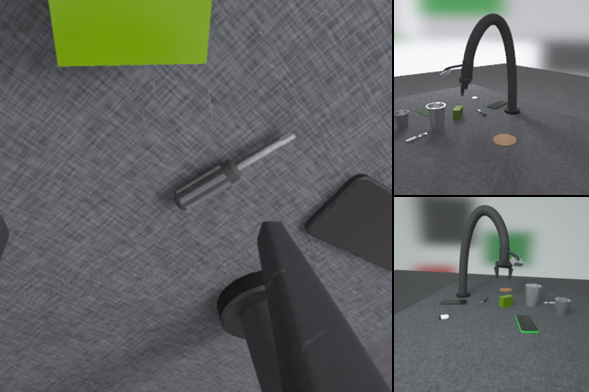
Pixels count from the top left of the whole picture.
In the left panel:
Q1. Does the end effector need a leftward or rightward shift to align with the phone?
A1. Right

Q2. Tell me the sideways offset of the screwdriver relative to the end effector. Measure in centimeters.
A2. 4.9 cm right

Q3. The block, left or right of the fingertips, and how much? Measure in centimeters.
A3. 0.7 cm left

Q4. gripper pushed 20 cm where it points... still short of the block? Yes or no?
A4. No

